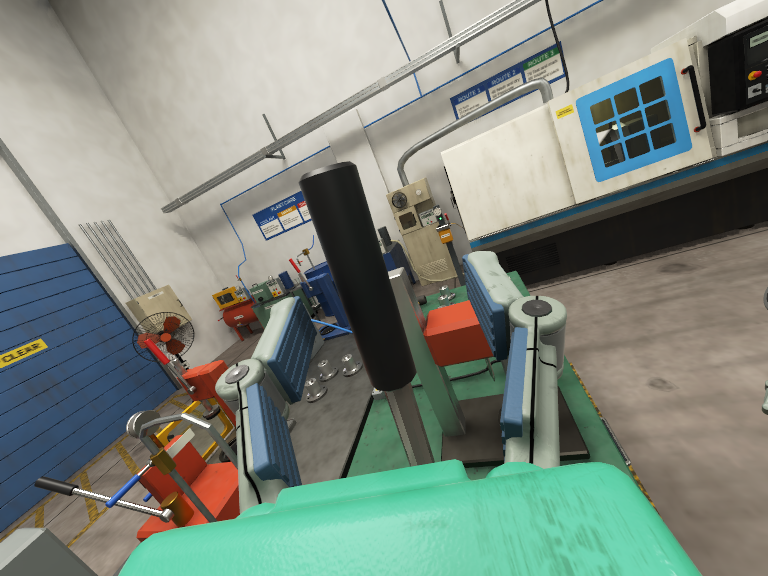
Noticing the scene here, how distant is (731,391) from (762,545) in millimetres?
757

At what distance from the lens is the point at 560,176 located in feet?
8.761

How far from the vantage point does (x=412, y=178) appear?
15.226 ft

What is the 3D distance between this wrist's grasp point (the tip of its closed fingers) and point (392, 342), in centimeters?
1.6

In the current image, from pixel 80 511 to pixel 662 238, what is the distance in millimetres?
6141

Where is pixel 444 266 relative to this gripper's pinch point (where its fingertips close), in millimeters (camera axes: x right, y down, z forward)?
(942, -343, 4427)

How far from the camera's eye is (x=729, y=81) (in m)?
2.099

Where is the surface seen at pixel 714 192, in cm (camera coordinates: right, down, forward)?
(292.1, -84.4, 258.3)

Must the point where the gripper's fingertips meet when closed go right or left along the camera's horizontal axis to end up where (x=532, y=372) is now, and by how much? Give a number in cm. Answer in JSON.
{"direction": "right", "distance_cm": 3.4}

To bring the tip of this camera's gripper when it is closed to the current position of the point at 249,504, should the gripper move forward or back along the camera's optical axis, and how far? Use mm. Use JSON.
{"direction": "back", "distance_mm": 62}

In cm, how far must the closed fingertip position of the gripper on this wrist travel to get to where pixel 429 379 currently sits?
68.4

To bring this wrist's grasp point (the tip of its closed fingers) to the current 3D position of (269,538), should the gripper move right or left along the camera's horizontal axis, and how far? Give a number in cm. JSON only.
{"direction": "left", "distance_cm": 1.6}

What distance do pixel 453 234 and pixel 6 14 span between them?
7418mm

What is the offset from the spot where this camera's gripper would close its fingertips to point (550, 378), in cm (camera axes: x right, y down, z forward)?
(4.0, 1.4, -5.5)

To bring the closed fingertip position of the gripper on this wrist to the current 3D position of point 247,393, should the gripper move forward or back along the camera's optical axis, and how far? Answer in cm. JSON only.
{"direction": "back", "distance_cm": 4.0}

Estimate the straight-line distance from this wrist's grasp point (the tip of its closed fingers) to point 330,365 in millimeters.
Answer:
1422

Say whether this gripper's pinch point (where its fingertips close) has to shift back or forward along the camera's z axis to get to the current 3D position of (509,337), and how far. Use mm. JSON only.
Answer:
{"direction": "back", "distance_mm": 31}

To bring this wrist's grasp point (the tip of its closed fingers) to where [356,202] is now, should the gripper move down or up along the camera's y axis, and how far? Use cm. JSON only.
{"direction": "up", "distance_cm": 4.0}

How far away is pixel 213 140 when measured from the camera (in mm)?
5132

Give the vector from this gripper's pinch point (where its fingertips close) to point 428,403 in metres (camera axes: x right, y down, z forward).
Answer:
(0.153, 0.391, 0.884)
